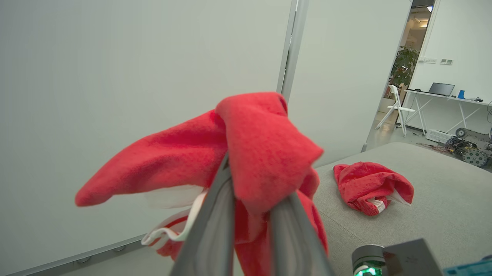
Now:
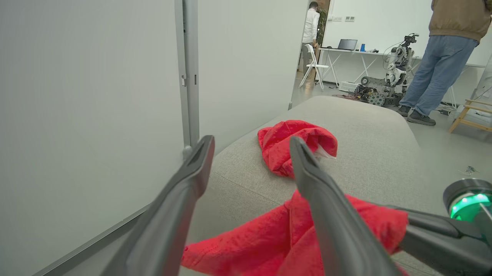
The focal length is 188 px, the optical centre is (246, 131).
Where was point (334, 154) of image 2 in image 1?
[409, 201]
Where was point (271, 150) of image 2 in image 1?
[348, 185]
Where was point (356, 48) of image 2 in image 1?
[452, 94]
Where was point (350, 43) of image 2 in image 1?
[445, 88]
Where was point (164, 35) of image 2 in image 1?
[269, 78]
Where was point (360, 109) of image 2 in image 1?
[448, 165]
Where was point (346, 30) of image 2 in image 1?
[441, 73]
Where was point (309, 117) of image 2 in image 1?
[386, 162]
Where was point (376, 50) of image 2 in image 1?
[479, 99]
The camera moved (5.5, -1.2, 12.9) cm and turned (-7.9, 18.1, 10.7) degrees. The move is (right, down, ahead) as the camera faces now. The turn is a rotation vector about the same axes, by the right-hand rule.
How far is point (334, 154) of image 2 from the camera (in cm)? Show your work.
In image 1: (409, 201)
Lens distortion: too large to triangulate
Depth: about 37.7 cm
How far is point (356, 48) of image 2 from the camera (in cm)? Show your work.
In image 1: (452, 94)
Lens distortion: too large to triangulate
Depth: about 314.5 cm
